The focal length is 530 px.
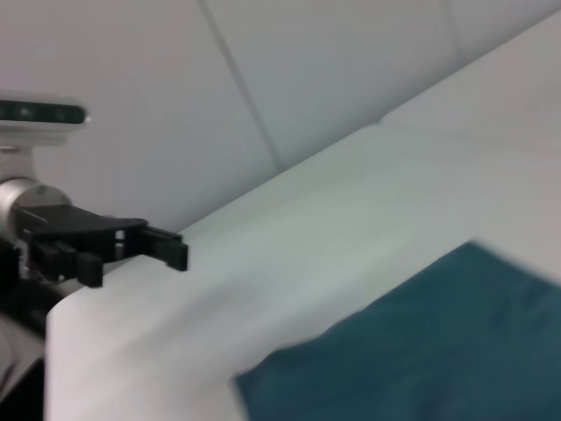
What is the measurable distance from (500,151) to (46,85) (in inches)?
23.95

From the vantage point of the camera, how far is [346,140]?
0.864 metres

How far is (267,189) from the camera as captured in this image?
2.725 ft

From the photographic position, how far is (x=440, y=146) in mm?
685

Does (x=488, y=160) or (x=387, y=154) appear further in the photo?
(x=387, y=154)

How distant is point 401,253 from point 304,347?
136 millimetres

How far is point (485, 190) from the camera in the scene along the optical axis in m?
0.545

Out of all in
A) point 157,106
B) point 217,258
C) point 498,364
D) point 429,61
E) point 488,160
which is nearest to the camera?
point 498,364

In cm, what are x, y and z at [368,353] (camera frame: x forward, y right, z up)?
(41.3, 6.5, -10.9)

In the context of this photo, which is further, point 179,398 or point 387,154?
point 387,154

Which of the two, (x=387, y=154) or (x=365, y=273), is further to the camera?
(x=387, y=154)

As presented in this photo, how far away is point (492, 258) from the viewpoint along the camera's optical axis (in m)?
0.447

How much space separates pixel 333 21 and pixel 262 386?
610 millimetres

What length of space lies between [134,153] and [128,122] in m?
0.050

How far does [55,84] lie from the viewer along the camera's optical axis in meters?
0.758

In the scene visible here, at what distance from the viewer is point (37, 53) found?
73.8 cm

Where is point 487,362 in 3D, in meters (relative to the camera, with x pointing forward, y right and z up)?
(0.358, 0.135, -0.100)

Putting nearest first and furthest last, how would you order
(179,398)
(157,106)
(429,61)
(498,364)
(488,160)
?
(498,364), (179,398), (488,160), (157,106), (429,61)

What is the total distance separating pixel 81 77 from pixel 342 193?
16.08 inches

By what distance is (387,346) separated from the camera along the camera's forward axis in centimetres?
41.2

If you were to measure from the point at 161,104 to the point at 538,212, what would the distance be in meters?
0.558

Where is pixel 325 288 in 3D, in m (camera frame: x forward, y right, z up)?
(0.523, 0.040, -0.075)

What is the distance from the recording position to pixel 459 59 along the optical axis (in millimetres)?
934
